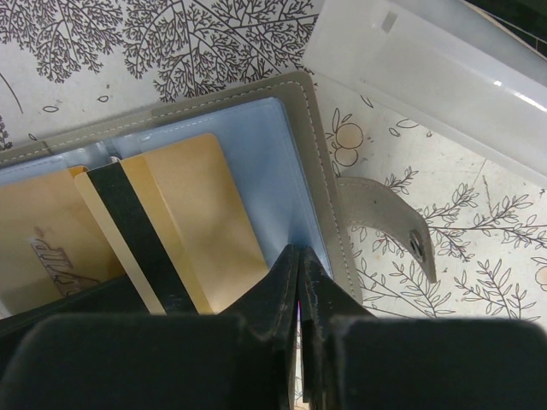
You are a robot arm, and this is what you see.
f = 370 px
Q1. I'd like the distance from the camera to point <207, 134>.
A1. 13.0 cm

Q2. Guess how far point <44, 107> is from the lens.
A2. 14.3 cm

Q3. How far is point <167, 206> from where the picture was taken?
A3. 14.0 cm

Q4. Need depth of point <329, 67> from the camera.
A4. 9.2 cm

Q5. Camera distance of point <36, 68>?
A5. 13.8 cm

